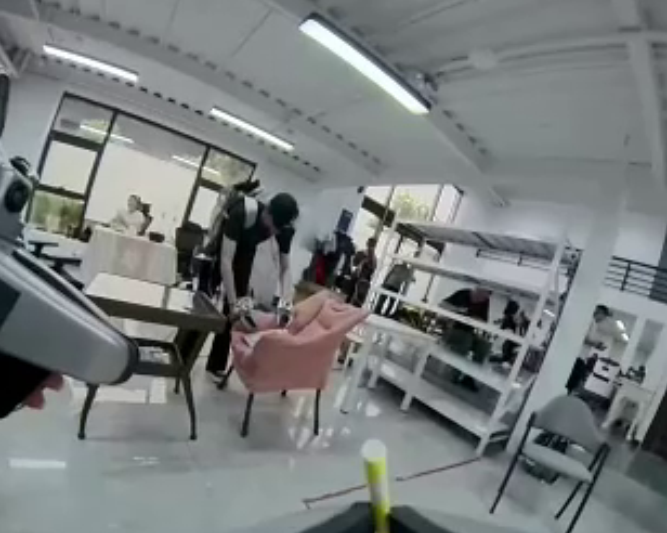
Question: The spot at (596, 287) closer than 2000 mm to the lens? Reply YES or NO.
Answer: NO

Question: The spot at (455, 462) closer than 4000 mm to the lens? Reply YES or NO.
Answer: YES

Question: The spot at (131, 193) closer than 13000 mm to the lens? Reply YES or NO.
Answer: YES

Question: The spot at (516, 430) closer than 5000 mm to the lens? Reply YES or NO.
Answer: YES

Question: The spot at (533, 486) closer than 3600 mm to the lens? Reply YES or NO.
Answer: YES

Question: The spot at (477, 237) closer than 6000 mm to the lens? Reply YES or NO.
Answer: YES

